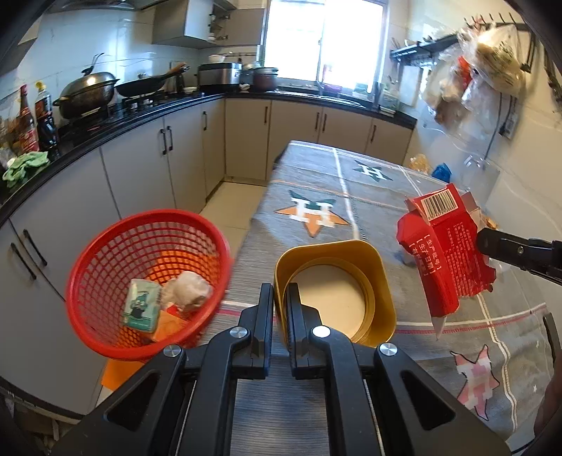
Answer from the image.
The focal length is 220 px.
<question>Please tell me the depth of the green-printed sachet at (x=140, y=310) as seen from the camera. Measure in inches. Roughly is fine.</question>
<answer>It's roughly 10 inches from the lens.</answer>
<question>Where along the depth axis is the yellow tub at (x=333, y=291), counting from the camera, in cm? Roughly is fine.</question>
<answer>That's 13 centimetres.</answer>
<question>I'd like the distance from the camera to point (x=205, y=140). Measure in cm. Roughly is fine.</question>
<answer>127 centimetres, roughly.</answer>
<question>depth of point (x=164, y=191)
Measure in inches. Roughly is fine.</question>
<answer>Maybe 38 inches.</answer>
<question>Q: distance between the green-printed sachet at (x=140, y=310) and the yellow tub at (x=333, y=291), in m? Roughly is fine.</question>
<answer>I get 0.27 metres.</answer>
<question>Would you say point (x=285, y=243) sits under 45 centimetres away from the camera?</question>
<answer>Yes.</answer>
